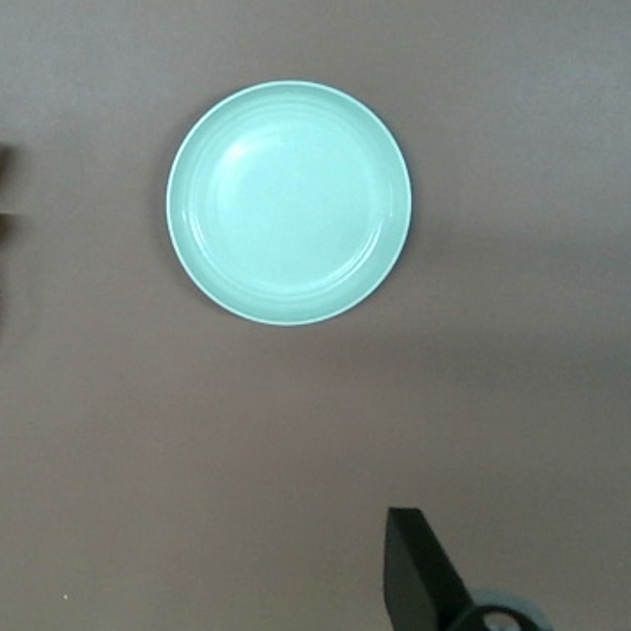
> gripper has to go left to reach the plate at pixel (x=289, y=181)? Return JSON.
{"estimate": false}
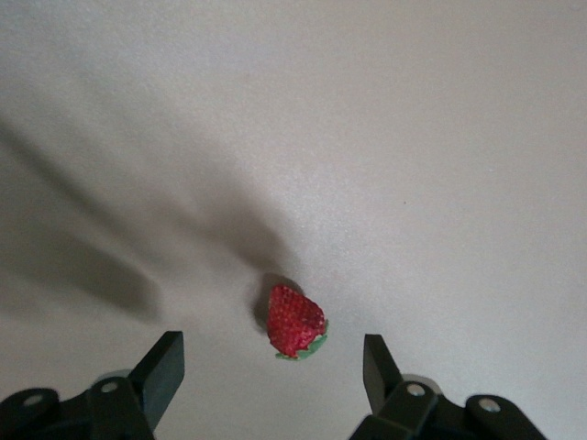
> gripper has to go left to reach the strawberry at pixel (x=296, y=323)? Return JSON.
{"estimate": false}
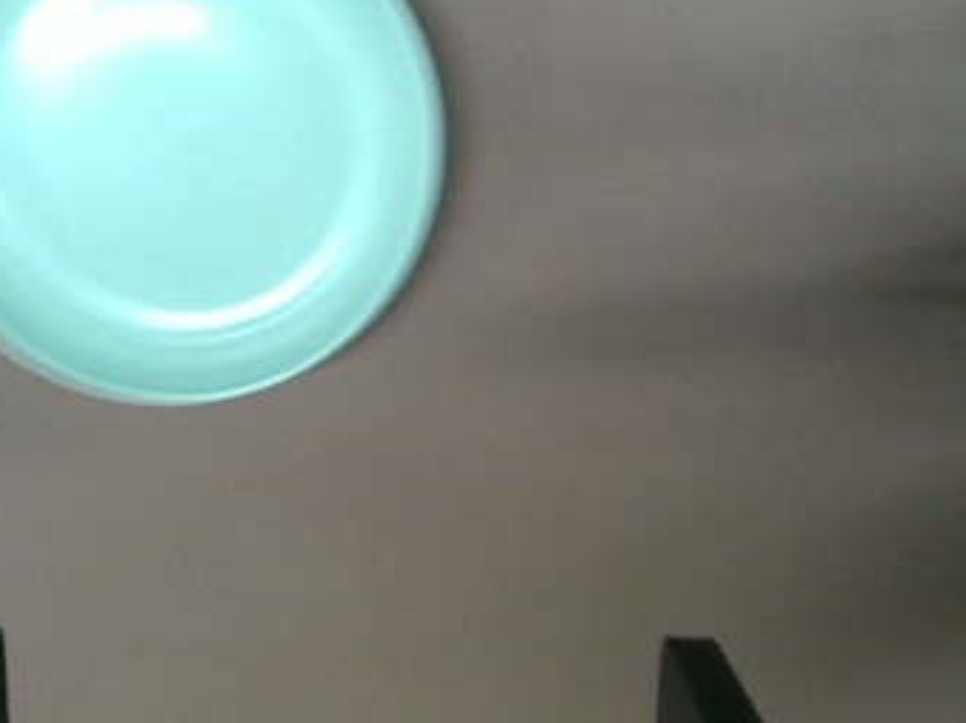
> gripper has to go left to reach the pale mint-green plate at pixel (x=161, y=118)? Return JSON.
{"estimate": true}
